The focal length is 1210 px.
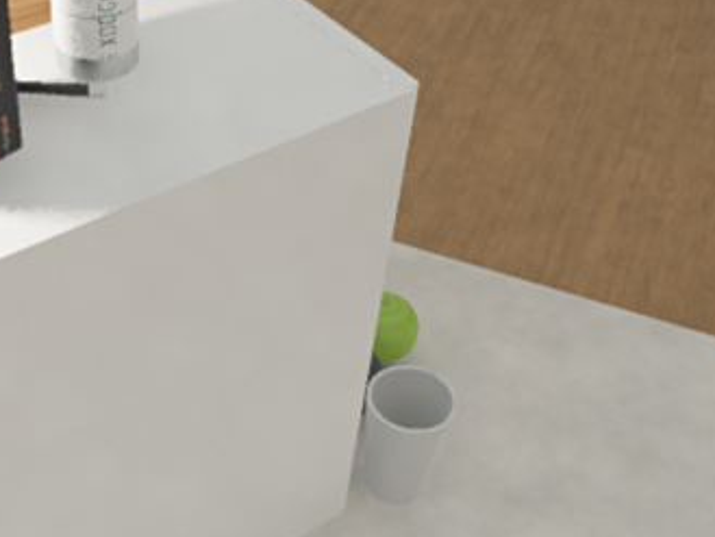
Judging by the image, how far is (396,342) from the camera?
108.7cm

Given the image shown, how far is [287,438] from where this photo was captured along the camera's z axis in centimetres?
86.6

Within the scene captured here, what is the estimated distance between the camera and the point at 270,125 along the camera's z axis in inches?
26.76

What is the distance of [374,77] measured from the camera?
724 millimetres

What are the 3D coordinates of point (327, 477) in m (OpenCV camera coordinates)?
(-0.024, 0.161, 0.940)

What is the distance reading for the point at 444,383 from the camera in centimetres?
97.1

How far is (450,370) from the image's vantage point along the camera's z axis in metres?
1.128

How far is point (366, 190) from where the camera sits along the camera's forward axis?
74.7cm

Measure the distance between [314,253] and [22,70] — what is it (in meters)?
0.208

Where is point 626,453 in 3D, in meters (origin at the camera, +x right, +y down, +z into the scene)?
(0.226, 0.158, 1.080)

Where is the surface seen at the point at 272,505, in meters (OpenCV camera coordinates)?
(-0.063, 0.179, 0.912)

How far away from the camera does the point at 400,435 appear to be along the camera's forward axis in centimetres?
93.6

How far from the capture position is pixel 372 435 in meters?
0.961
